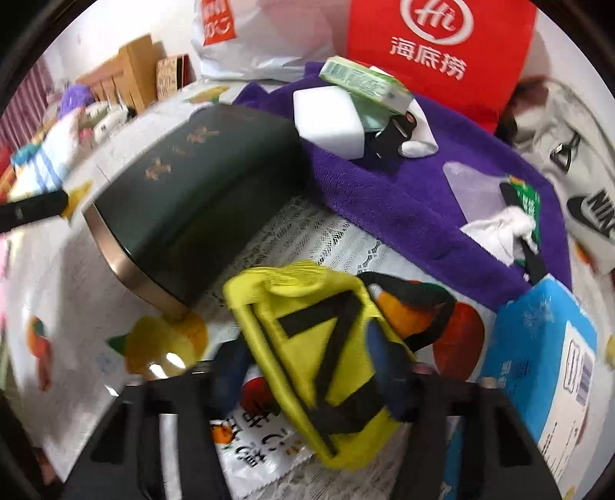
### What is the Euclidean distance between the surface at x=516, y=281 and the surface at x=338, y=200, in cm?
About 12.6 cm.

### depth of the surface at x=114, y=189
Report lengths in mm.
90 mm, roughly.

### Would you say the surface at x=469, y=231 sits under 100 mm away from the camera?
nope

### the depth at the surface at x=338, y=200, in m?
It's about 0.143 m away.

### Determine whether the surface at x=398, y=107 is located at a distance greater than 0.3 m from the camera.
nope

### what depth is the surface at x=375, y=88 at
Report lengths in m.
The surface at x=375, y=88 sits about 0.143 m away.

